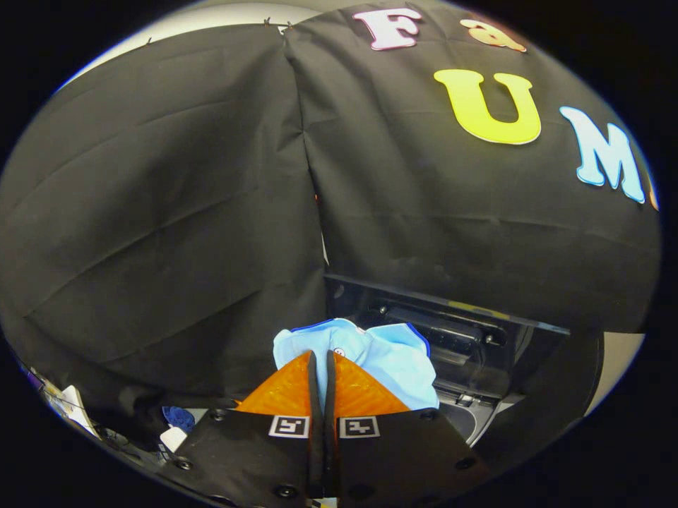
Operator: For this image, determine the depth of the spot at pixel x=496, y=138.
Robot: Around 0.488m.
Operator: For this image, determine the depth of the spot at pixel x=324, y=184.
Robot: Around 0.767m.
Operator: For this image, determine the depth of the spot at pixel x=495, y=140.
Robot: Around 0.495m.
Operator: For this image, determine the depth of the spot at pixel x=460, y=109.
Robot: Around 0.497m.
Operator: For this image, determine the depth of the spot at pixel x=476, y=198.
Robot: Around 0.613m.
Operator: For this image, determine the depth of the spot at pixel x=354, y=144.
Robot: Around 0.678m.
